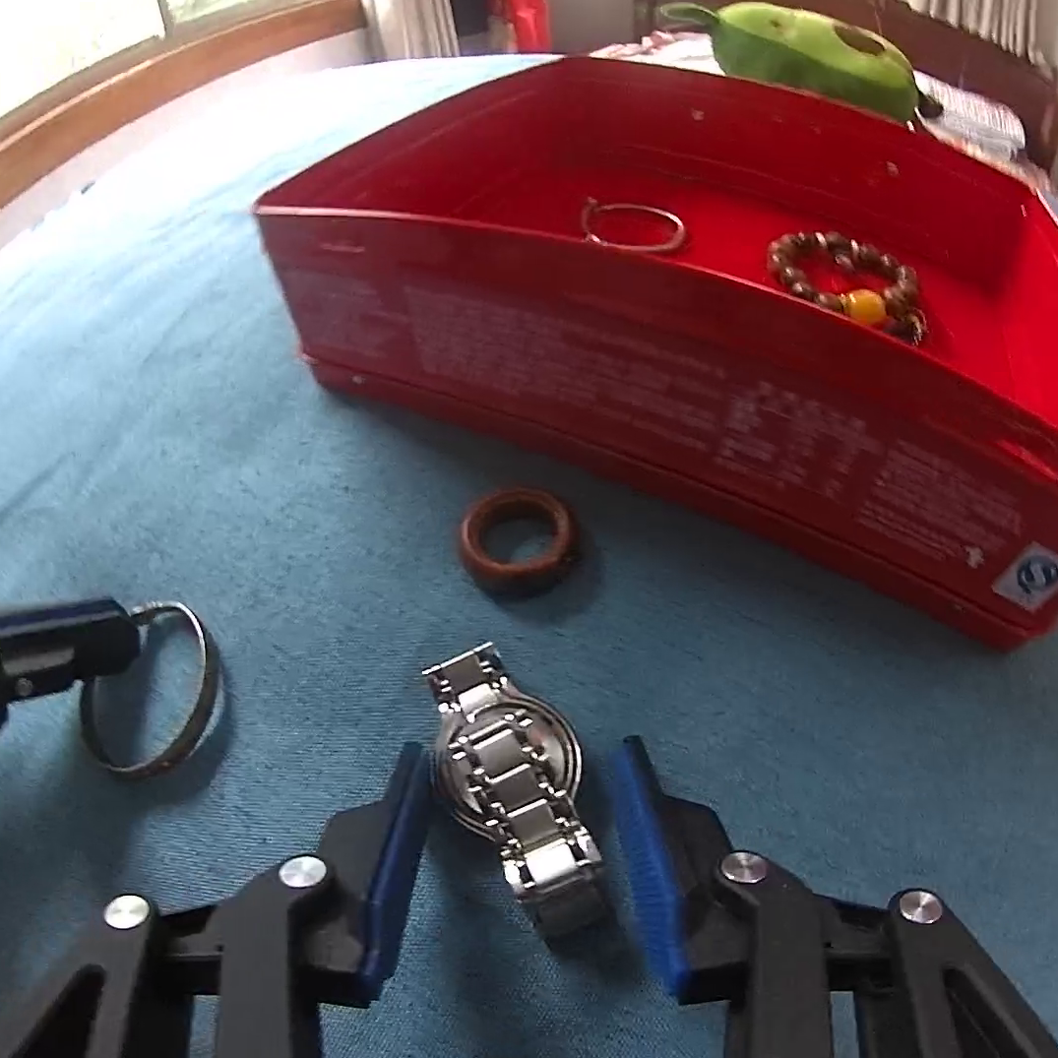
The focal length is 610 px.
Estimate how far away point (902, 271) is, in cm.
19.0
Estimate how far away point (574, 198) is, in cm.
24.1
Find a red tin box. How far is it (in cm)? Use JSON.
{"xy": [982, 470], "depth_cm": 9.1}
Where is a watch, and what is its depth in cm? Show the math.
Pixel: (507, 755)
Endpoints: (461, 823), (580, 753)
Size in the image = √((580 - 461)² + (823 - 753)²) = 138 px
True size ≈ 2.7 cm
Distance from the camera = focal length · true size / size in the image = 610 · 2.7 / 138 = 11.9 cm
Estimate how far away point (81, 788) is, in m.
0.123
